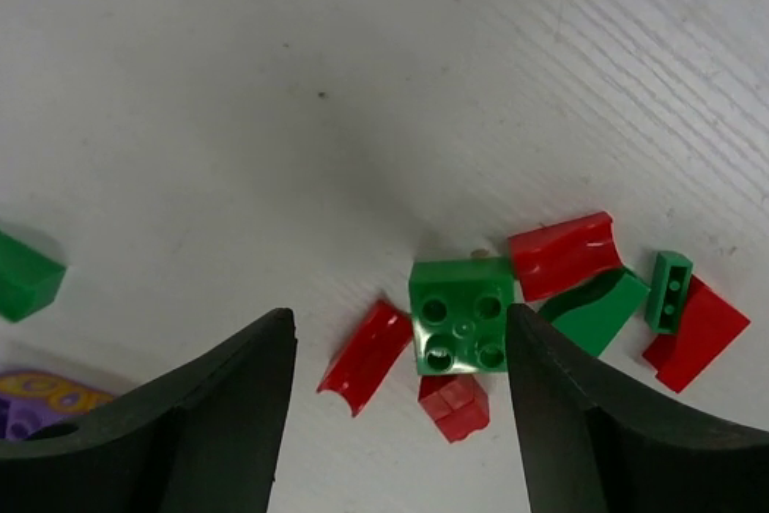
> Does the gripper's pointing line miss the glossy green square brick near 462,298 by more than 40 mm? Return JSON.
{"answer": false}
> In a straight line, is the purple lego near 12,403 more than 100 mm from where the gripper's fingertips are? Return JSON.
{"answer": true}
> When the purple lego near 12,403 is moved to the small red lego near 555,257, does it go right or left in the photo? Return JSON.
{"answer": "right"}
